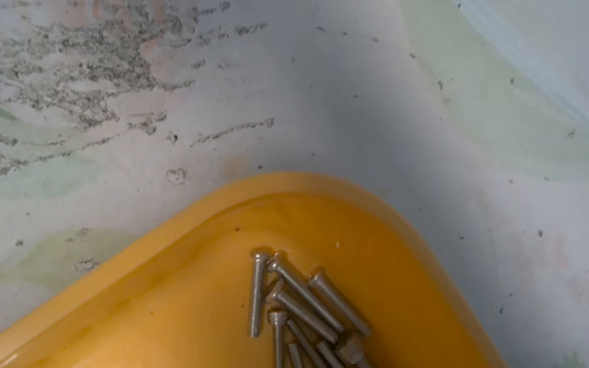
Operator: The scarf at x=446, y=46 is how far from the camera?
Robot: I can't answer that: there isn't a scarf in the photo.
Operator: How far back from the lens is the surface at x=437, y=75?
Robot: 21.1 centimetres
Operator: Where in the image do you see a single yellow tray, and how far from the camera (in cm)?
Robot: x=135, y=364, 13.6 centimetres
Operator: Which one is deeper in the image, the surface at x=189, y=274 or the surface at x=228, y=16?
Robot: the surface at x=228, y=16
